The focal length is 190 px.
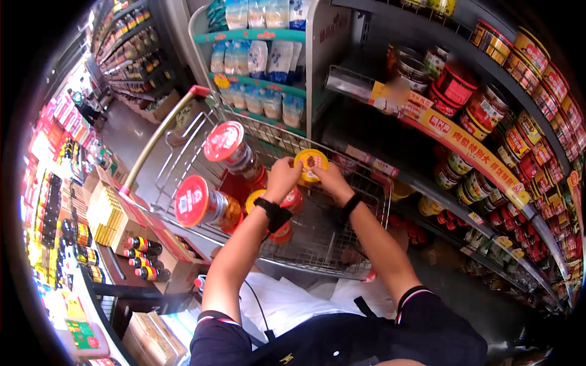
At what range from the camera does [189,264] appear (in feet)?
2.683

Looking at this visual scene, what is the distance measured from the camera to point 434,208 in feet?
2.232

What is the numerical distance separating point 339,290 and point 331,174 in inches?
17.25

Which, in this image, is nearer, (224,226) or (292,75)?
(224,226)

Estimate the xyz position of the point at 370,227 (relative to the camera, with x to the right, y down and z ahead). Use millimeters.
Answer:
(136, 82, 414)

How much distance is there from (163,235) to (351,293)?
1037 mm

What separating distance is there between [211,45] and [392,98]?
0.874 metres

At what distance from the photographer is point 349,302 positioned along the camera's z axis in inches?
21.48

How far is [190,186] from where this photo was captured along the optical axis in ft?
1.427

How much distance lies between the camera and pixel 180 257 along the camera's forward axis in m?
0.751

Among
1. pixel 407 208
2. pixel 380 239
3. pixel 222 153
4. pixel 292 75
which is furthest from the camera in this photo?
pixel 407 208

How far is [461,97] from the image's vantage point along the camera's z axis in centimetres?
31.5

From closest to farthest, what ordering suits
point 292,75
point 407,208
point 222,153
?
point 222,153
point 292,75
point 407,208

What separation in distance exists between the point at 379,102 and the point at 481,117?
0.297m

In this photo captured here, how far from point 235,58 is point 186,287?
1.251 m

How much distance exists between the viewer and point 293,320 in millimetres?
497

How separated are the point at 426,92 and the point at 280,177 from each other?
0.469 m

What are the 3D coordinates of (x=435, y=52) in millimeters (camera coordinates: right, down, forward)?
(353, -399, 334)

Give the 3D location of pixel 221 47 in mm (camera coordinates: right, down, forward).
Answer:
(-415, -668, 602)

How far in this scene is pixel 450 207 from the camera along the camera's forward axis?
61.3cm

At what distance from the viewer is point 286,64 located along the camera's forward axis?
1.815 ft
